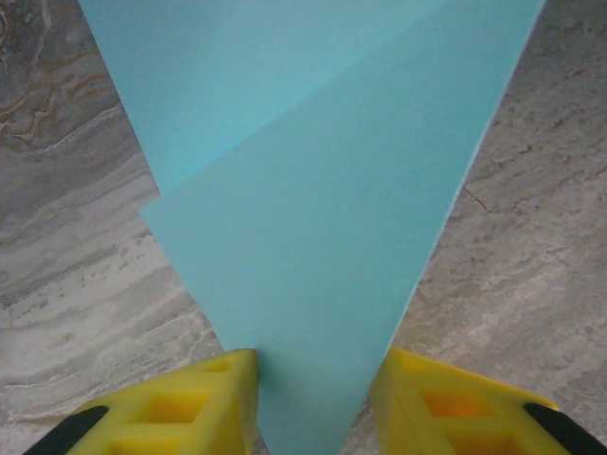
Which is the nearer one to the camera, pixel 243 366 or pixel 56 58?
pixel 243 366

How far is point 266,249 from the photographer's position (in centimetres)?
9.8

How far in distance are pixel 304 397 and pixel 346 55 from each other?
0.09 m

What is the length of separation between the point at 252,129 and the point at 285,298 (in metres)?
0.05

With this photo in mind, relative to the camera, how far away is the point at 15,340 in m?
0.11

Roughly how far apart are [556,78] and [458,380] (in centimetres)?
8.4

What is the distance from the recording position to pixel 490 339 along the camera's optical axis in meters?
0.10

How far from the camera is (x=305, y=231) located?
0.10 meters

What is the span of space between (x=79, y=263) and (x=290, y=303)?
65mm

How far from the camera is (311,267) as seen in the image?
96 mm

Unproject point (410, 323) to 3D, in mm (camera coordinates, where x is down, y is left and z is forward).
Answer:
(26, -30, 103)

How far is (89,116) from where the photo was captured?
0.11 meters

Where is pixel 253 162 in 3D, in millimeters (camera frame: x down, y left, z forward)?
(-17, 13, 99)

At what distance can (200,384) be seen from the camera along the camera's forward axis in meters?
0.07

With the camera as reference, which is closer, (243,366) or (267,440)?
(243,366)

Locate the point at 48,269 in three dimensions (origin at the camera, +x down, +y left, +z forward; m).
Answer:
(0.013, 0.076, 0.112)

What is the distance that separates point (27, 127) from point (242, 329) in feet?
0.29

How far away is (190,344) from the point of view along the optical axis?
0.11 m

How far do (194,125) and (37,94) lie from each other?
1.97 inches

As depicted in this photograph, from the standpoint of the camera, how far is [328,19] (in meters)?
0.10

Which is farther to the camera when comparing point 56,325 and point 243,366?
point 56,325
